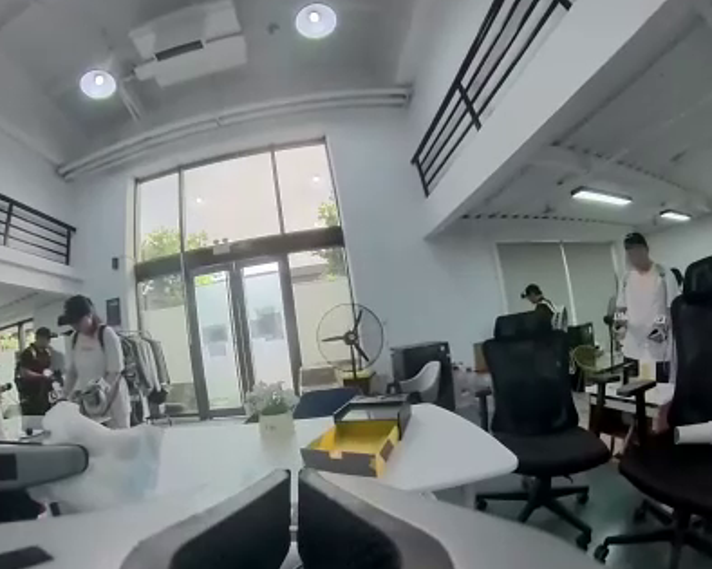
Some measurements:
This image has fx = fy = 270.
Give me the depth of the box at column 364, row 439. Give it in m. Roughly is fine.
0.7 metres

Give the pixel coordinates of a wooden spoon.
No wooden spoon visible

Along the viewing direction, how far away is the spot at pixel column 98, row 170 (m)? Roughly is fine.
3.6 metres

